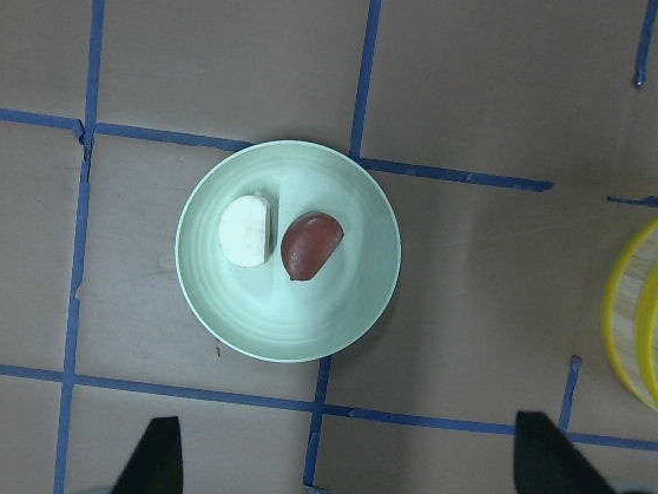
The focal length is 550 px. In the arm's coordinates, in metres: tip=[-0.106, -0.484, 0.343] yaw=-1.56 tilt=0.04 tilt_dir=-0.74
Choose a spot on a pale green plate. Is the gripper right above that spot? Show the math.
Pale green plate: at (272, 317)
Going straight down, the gripper lands at: (309, 270)
Gap right in the image ≈ -0.035 m
Gap up in the image ≈ -0.051 m
Image right, in the arm's axes = (cos(yaw), sin(yaw)) = (cos(-1.56), sin(-1.56)) = (0.011, -1.000)
Image up, in the arm's axes = (-sin(yaw), cos(yaw)) = (1.000, 0.011)
Move = gap right * image right + gap up * image up = -0.035 * (0.011, -1.000) + (-0.051) * (1.000, 0.011) = (-0.051, 0.034) m
New position = tip + move = (-0.106, -0.484) + (-0.051, 0.034) = (-0.157, -0.450) m
Length of the move = sqrt((-0.051)^2 + 0.034^2) = 0.061 m
Lined up (within 0.02 m)? 0.061 >= 0.02, so no
